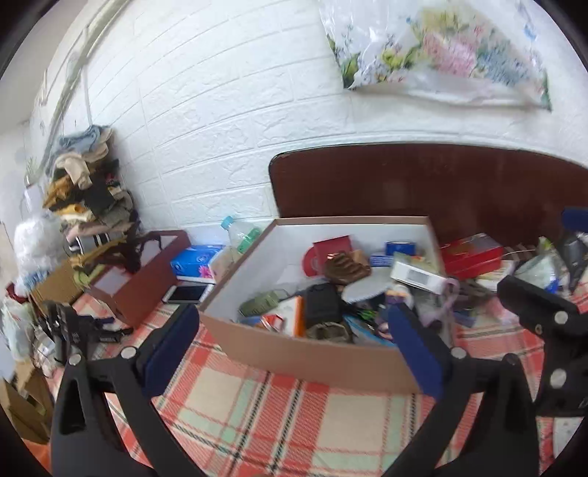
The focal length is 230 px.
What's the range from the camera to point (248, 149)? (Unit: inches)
16 inches
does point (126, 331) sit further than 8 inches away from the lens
yes
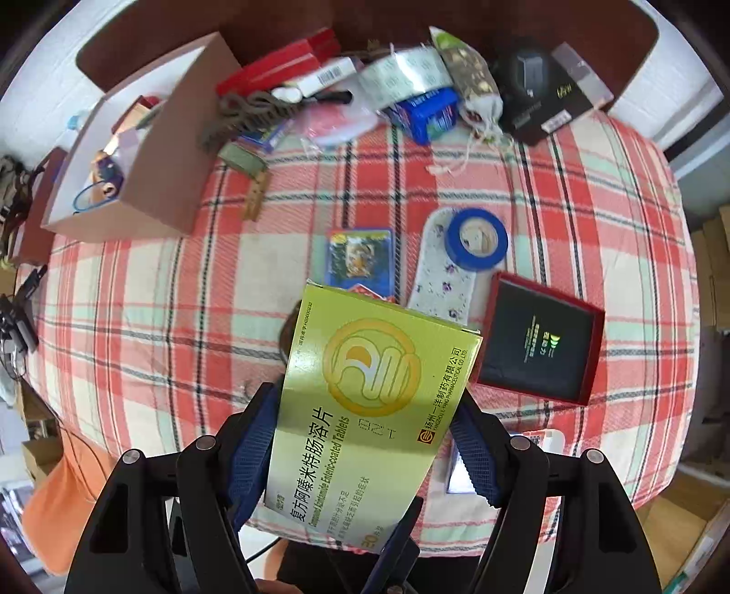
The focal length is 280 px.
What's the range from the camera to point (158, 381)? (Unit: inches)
11 inches
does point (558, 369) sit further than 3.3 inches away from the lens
yes
